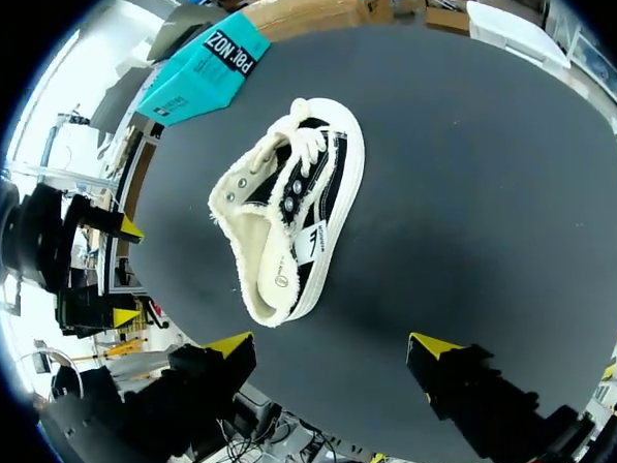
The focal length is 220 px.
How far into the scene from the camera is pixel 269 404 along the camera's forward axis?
76.7 cm

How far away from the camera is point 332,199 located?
8.19 inches

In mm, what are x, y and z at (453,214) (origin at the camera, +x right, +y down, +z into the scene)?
(147, -21, 187)

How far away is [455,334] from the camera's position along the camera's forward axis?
0.16 meters

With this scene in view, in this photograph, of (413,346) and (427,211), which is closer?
(413,346)

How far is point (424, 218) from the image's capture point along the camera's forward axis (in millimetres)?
200

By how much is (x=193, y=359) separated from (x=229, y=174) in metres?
0.16

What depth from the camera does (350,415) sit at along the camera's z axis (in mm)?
189

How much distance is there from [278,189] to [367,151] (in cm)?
13.9

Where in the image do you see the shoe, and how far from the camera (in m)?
(288, 222), 0.169 m

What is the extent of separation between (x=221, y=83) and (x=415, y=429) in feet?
2.14

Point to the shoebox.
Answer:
(206, 72)

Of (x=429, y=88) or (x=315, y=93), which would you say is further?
(x=315, y=93)

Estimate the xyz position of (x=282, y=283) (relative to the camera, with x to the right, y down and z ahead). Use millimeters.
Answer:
(-28, 56, 228)

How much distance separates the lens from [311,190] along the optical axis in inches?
7.47

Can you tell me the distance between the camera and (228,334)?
0.28 meters

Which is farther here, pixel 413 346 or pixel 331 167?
pixel 331 167

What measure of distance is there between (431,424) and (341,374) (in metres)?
0.14

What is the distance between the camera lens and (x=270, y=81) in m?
0.35
